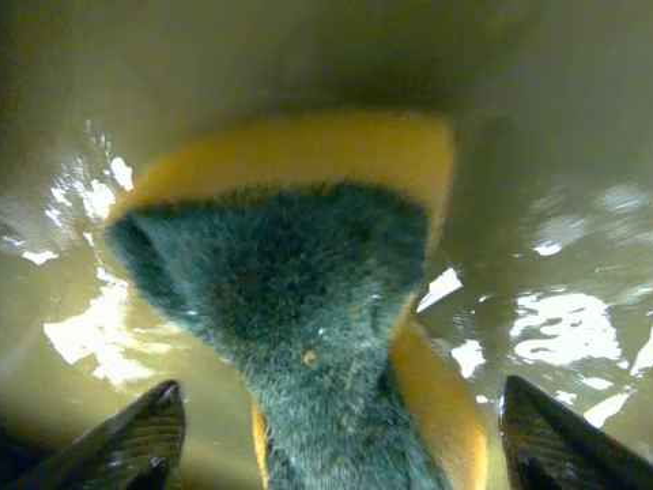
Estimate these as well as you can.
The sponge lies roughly 4.6 cm from the fingertips.
